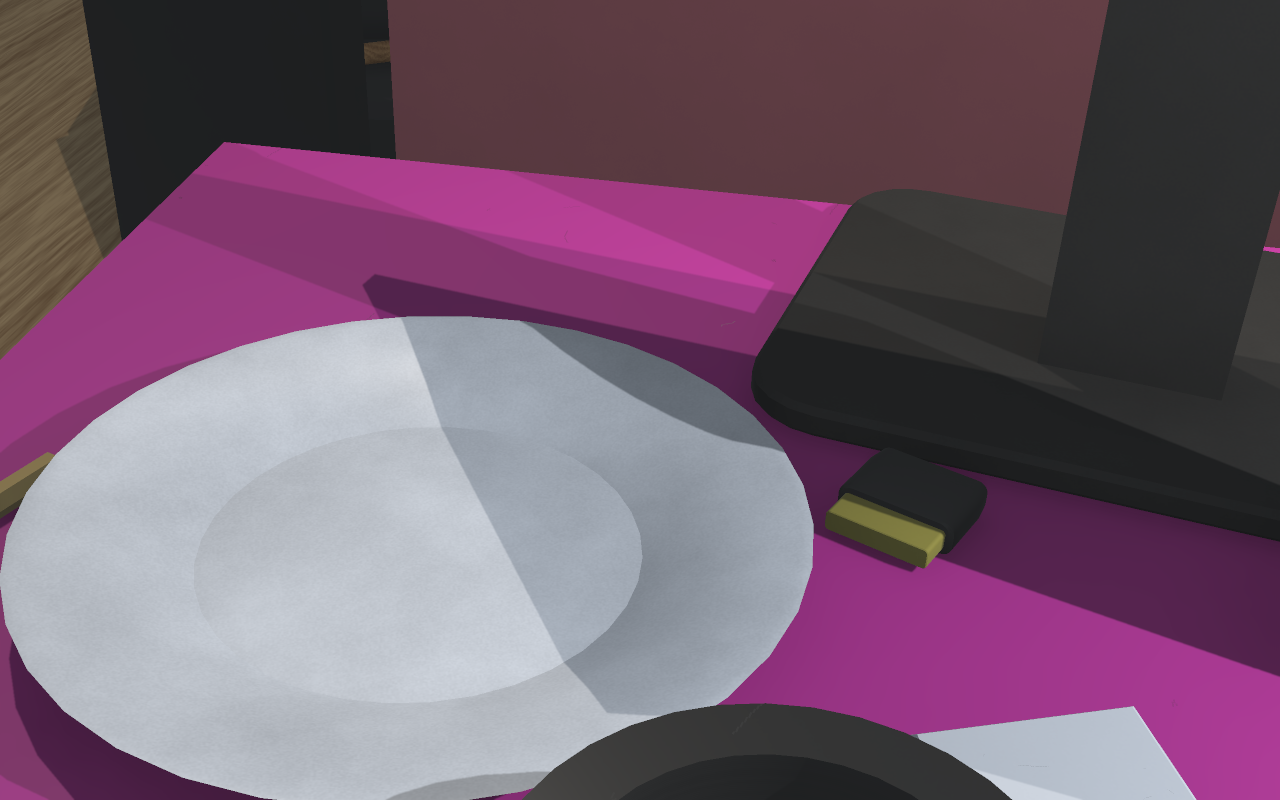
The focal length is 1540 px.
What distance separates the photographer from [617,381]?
0.455m

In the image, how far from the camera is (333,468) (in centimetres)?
43.0

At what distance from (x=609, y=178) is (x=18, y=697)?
1.899 feet

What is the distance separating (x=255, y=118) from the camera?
1486mm

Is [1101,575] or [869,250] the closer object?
[1101,575]

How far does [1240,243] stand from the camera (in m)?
0.438

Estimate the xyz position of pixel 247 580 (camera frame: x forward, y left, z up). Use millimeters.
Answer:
(387, 99, -45)

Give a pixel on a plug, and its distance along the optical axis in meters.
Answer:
[906,507], 0.412 meters

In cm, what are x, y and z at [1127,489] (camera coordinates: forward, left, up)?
(42.8, -13.5, -2.5)

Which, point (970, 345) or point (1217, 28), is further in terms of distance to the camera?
point (970, 345)

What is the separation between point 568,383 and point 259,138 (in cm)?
112.3

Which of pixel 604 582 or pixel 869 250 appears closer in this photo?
pixel 604 582

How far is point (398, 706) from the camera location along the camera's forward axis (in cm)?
35.0

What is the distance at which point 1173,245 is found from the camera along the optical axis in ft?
1.461

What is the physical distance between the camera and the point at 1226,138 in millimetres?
425

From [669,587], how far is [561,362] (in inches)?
4.04

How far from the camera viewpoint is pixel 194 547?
397mm

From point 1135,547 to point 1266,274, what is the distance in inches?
6.58
